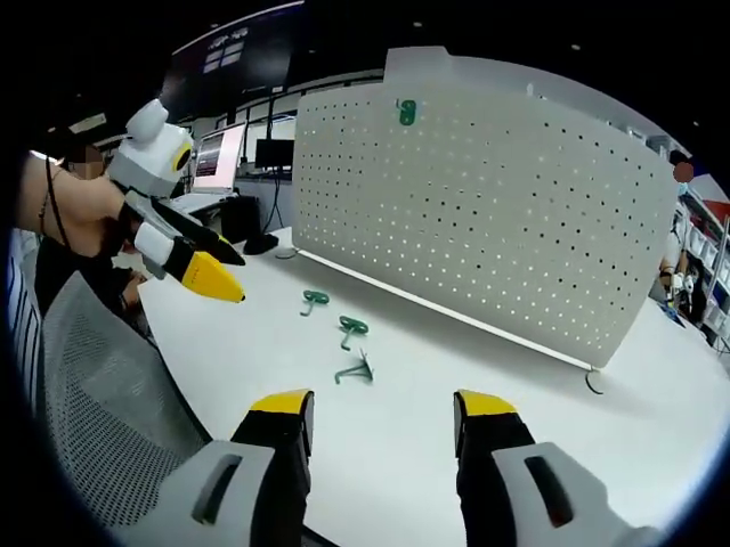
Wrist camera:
Is it more than 18 centimetres from the camera to the surface at column 508, row 320? Write 1 for yes and 0 for no.
1
How far is the surface at column 402, row 190 from me, looking through this camera?
36.7 centimetres.
What is the distance between the camera and the surface at column 576, row 221?
23.8 centimetres.
Quick one: depth of the surface at column 535, row 248?
28.7 centimetres.
